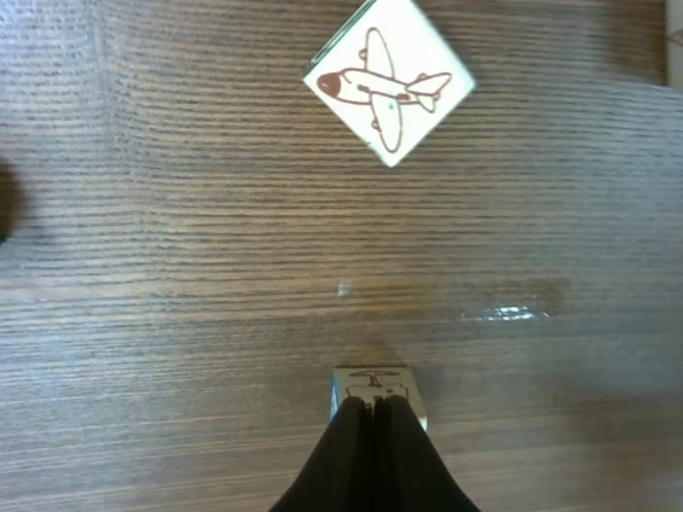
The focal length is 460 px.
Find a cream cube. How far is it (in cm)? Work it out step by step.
Pixel: (387, 76)
Opposite edges: (343, 27), (438, 122)
Size in pixels = √((438 - 343)² + (122 - 27)²) = 134 px
Real size ≈ 3.2 cm
Distance from the camera = focal length × real size / size in pixels = 460 × 3.2 / 134 = 11.0 cm
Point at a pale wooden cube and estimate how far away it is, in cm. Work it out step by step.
Pixel: (366, 383)
Opposite edges: (331, 387), (420, 399)
Size in pixels = √((420 - 331)² + (399 - 387)²) = 90 px
Real size ≈ 3.4 cm
Distance from the camera = focal length × real size / size in pixels = 460 × 3.4 / 90 = 17.4 cm
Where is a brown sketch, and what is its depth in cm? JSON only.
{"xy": [359, 86], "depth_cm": 10.8}
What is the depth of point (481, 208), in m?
0.160
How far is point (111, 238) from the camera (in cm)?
14.5
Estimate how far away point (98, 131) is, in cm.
13.2
